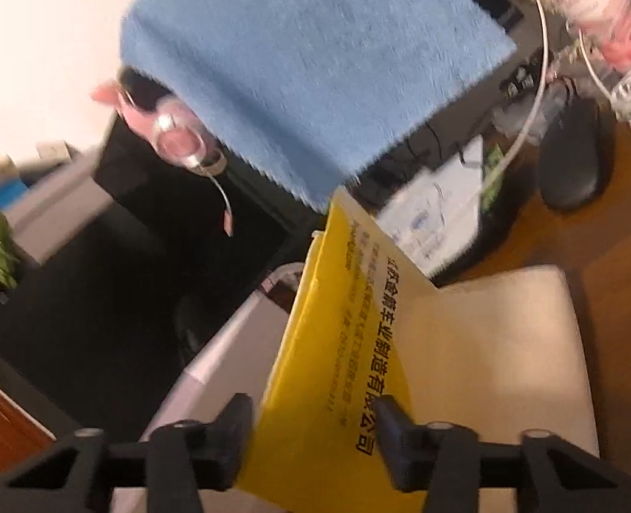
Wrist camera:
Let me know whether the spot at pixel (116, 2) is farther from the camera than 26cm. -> Yes.
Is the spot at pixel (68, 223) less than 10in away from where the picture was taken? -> No.
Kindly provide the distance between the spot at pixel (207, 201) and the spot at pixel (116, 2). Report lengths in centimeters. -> 41.2cm.
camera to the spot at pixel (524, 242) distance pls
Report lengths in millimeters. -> 304mm.
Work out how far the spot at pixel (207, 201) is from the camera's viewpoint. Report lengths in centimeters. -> 64.2cm.
